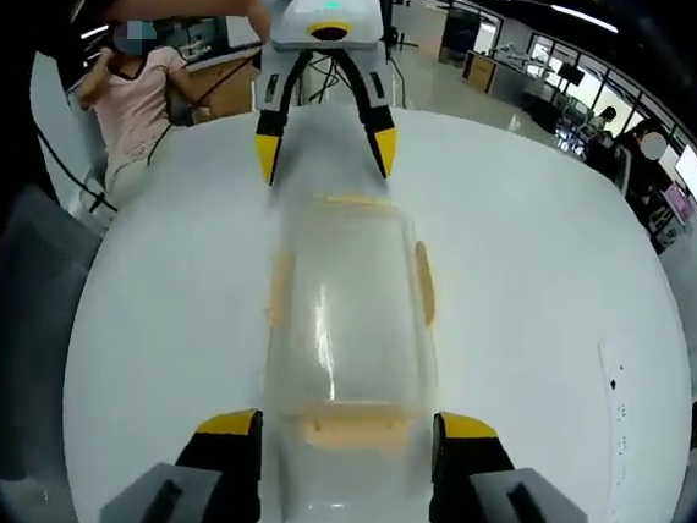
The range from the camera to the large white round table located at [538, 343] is 17 cm.
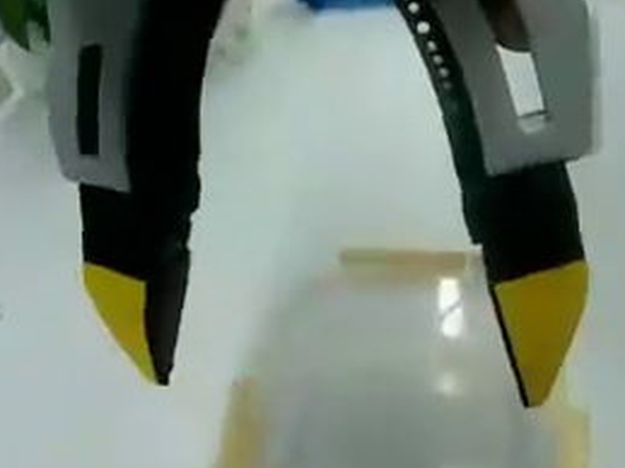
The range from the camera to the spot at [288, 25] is 58 cm.
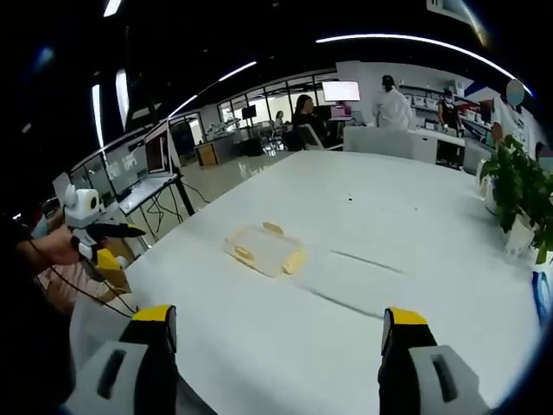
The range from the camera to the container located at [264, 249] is 41 cm.
